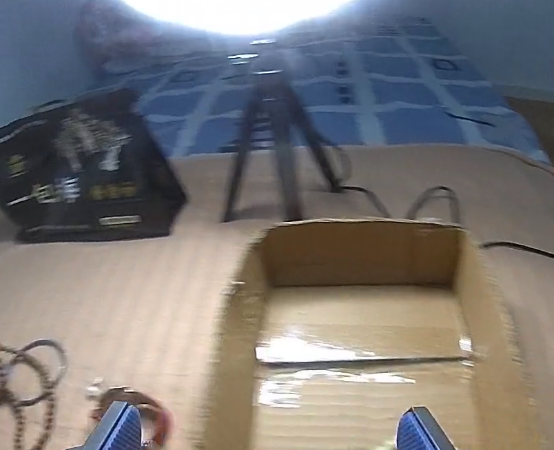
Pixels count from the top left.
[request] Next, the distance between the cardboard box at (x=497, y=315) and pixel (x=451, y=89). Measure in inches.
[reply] 24.4 inches
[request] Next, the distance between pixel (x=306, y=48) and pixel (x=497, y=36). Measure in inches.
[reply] 35.7 inches
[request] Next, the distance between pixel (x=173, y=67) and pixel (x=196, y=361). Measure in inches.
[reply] 35.9 inches
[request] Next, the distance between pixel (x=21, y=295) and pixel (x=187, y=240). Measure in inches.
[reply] 7.9 inches
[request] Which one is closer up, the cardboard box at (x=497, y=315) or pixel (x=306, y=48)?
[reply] The cardboard box at (x=497, y=315)
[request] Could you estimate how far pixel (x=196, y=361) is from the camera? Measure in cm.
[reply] 31.4 centimetres
